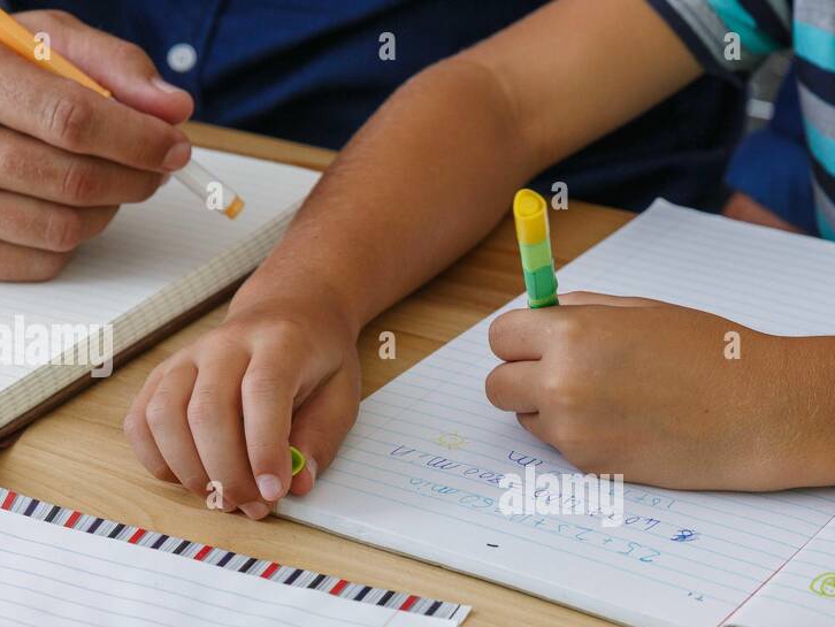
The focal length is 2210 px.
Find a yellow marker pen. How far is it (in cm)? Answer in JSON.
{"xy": [535, 249], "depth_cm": 74.9}
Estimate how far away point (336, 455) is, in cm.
77.6
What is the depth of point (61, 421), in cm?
80.9
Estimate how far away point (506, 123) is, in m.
0.95
